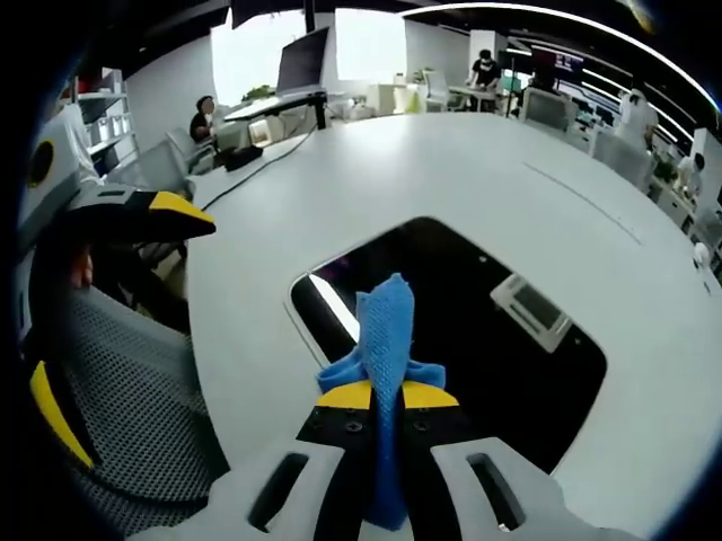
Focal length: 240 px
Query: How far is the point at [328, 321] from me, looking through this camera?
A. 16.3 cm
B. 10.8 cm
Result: A
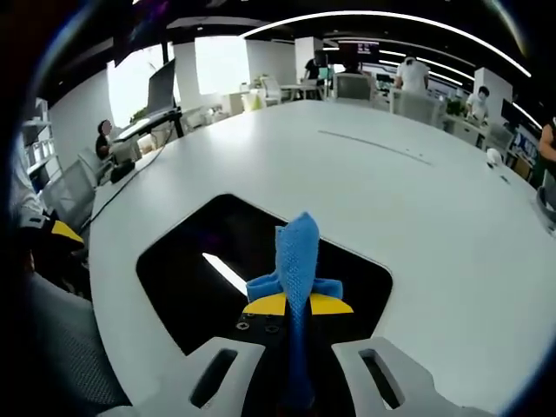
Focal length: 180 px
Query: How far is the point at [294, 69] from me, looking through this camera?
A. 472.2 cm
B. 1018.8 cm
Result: A
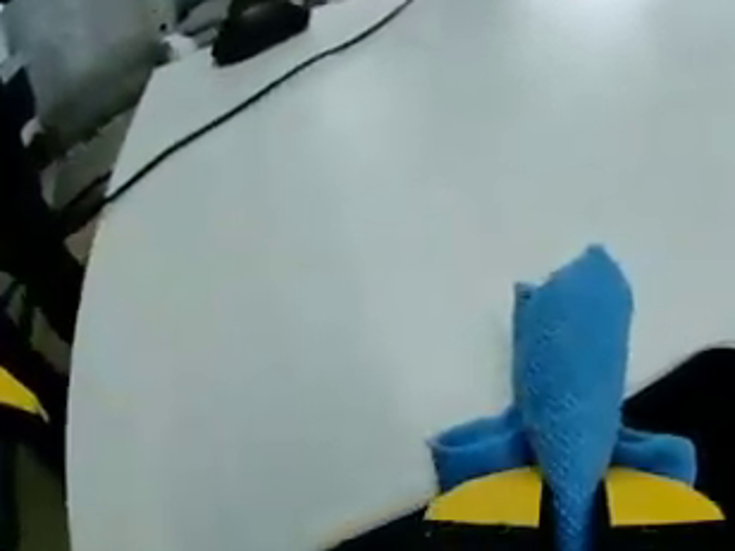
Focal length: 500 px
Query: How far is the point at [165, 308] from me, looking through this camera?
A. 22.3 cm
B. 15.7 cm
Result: A
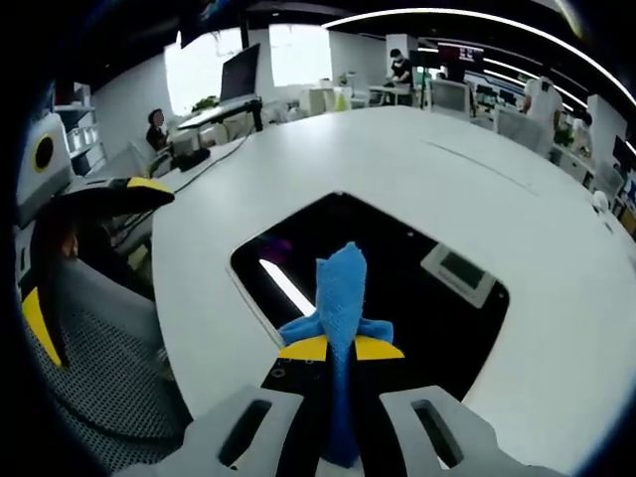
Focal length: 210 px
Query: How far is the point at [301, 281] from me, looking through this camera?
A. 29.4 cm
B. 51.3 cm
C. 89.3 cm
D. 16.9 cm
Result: D
